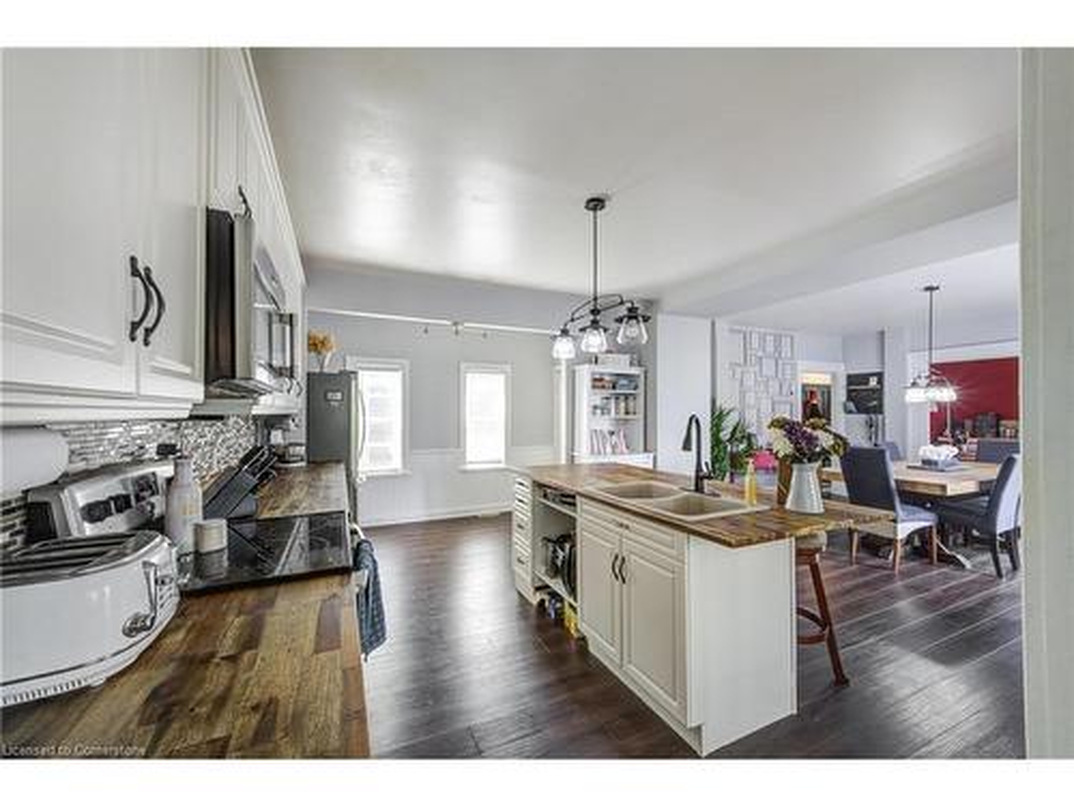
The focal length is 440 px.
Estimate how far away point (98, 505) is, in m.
1.038
